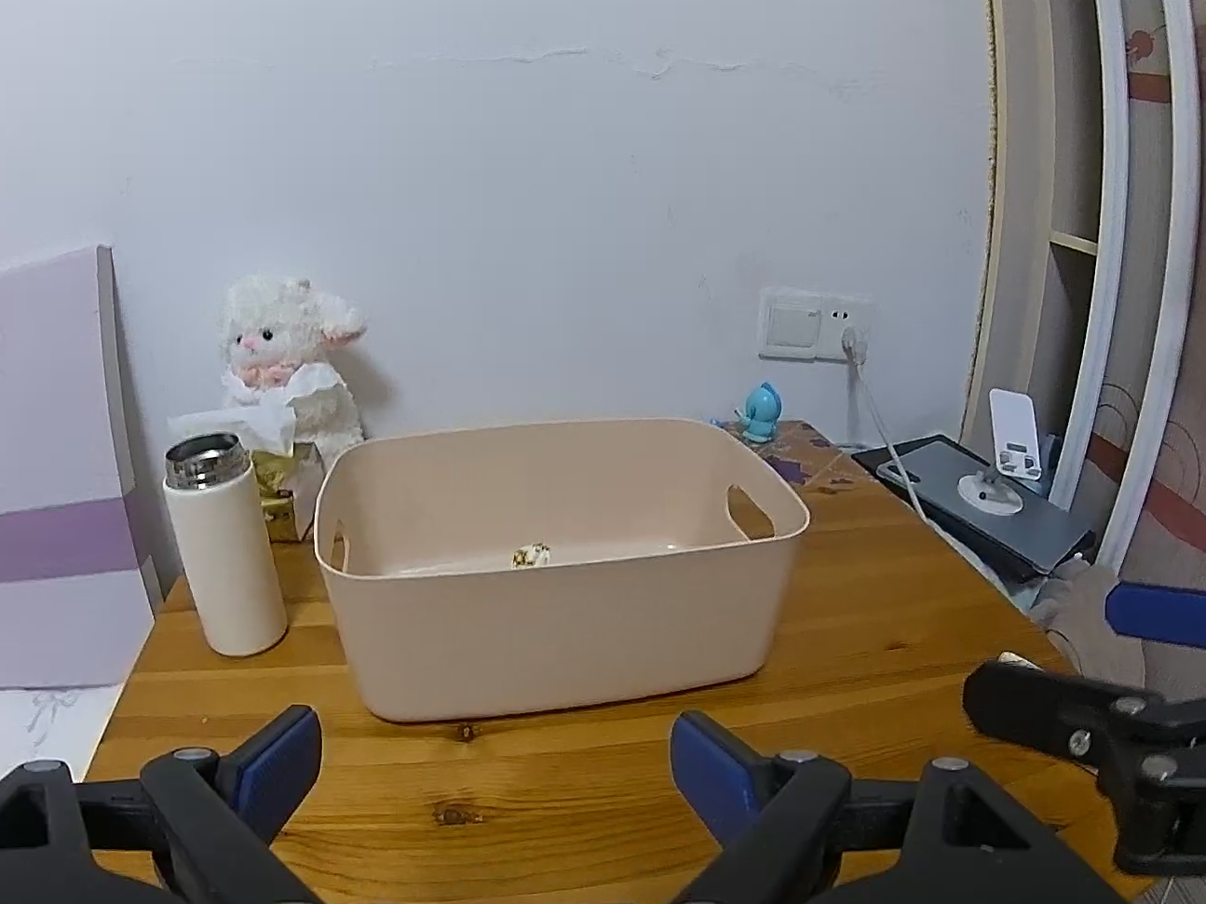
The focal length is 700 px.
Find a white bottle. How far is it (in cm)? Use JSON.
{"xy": [228, 551], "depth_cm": 43.8}
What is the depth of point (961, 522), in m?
0.701
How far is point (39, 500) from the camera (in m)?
0.701
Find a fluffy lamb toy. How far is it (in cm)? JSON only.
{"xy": [289, 356], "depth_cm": 66.0}
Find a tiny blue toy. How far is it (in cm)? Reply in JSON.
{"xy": [764, 411], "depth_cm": 77.5}
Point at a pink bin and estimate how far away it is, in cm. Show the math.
Pixel: (554, 588)
Edges: (327, 590), (801, 538)
Span in pixels = sqrt((801 - 327)^2 + (590 - 538)^2) = 477 px
Real span: about 26.4 cm
Depth = focal length * real span / span in pixels = 700 * 26.4 / 477 = 38.7 cm
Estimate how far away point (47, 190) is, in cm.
61.1
